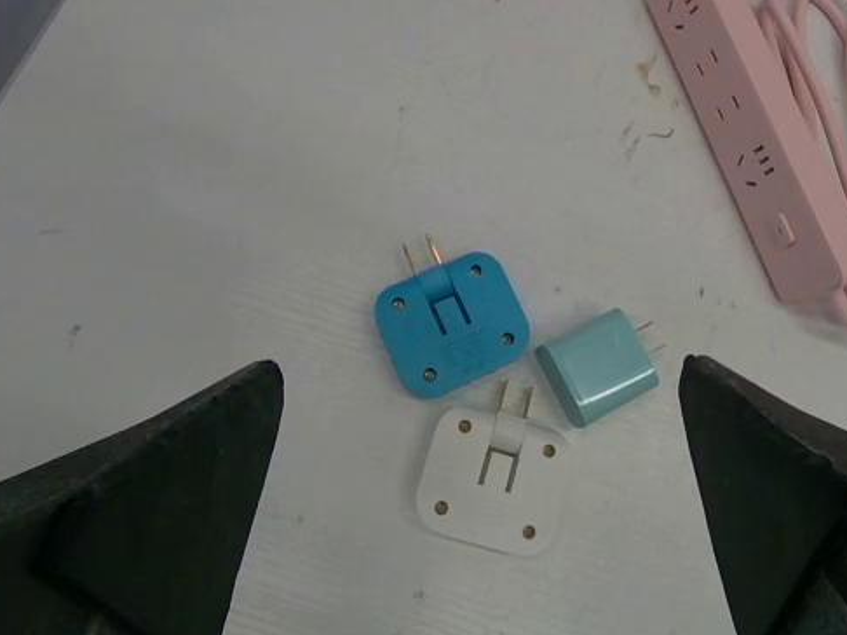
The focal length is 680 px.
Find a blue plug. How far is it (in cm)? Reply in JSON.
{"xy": [452, 325], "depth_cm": 31.2}
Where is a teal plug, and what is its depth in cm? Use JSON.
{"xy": [596, 367], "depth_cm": 30.8}
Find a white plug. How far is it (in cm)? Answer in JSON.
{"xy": [494, 480], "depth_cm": 29.8}
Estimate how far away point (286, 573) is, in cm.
28.8
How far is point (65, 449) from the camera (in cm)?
28.7
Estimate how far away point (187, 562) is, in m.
0.103
